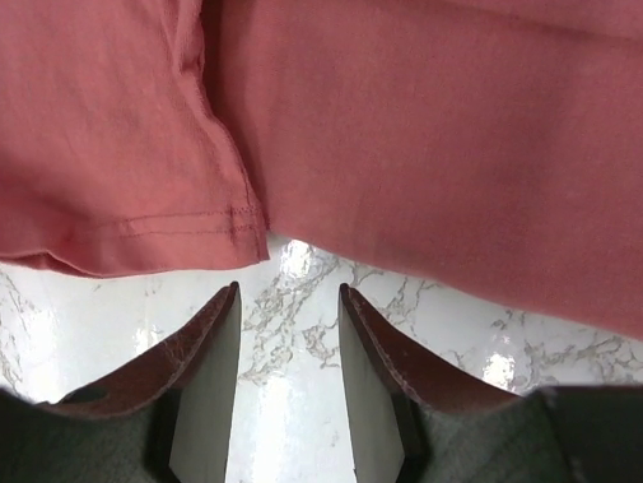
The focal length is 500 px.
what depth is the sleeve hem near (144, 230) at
199 millimeters
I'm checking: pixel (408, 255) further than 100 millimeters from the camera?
yes
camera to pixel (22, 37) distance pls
181 millimeters
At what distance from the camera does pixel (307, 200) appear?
169 millimeters
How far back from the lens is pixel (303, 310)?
188 millimeters
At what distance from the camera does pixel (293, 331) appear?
193 millimeters
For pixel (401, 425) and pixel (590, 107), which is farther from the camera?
pixel (590, 107)
